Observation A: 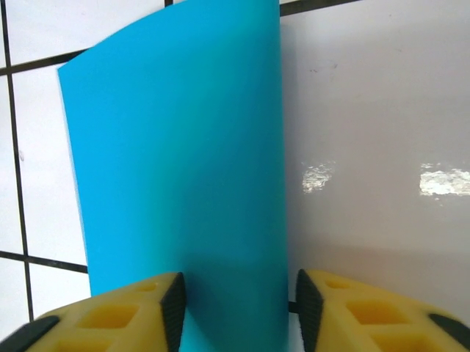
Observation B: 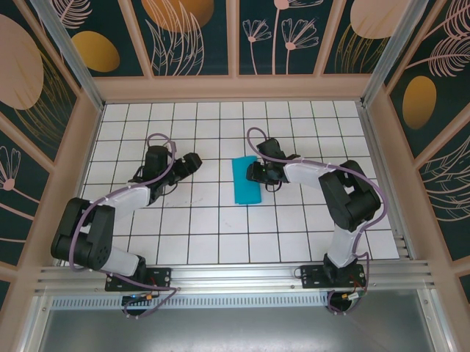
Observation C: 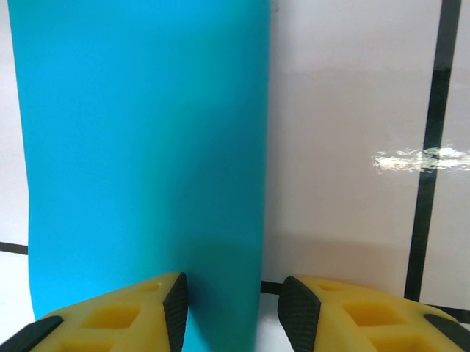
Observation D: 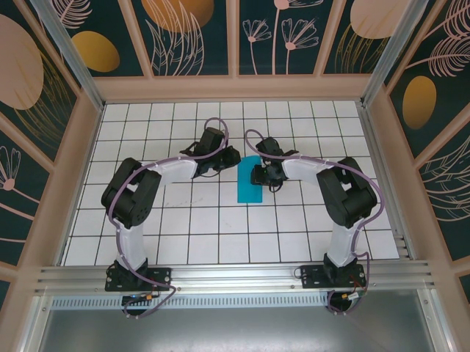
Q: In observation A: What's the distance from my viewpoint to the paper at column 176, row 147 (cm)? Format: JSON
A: {"answer_cm": 9.8}
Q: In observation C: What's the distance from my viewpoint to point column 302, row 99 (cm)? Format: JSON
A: {"answer_cm": 7.6}
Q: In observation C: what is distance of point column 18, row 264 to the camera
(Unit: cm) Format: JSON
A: {"answer_cm": 11.5}
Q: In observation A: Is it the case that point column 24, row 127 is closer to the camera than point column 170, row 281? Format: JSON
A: {"answer": false}
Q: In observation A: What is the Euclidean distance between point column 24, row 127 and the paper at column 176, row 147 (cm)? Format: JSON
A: {"answer_cm": 10.3}
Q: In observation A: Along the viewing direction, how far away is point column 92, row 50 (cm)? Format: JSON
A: {"answer_cm": 11.6}
